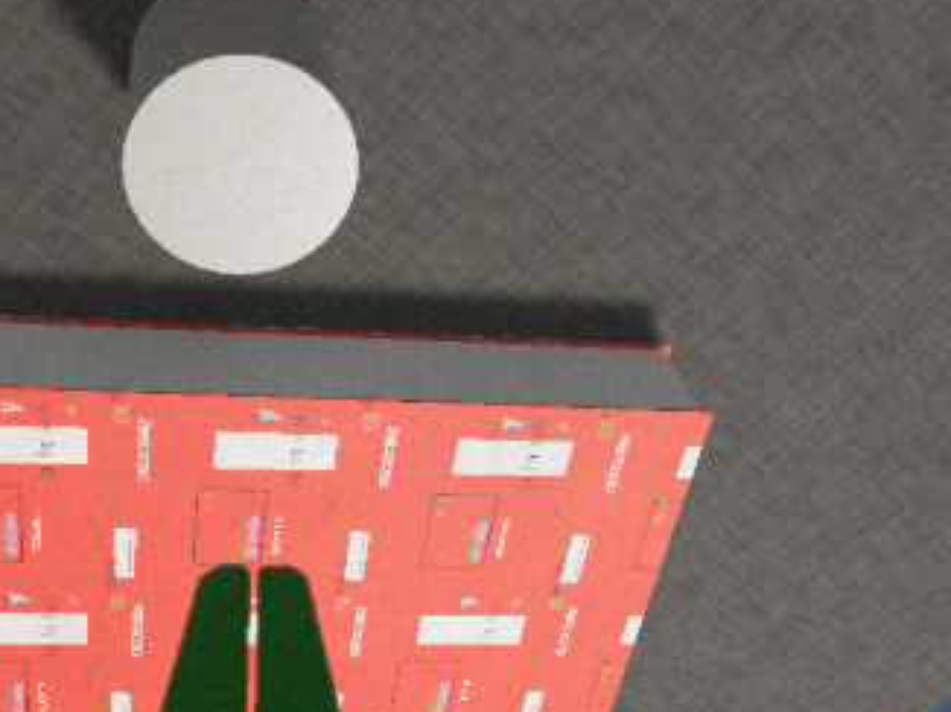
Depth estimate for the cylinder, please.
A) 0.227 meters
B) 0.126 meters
A
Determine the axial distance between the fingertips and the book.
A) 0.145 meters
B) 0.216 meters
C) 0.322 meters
A
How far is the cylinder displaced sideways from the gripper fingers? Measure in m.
Left 0.005 meters
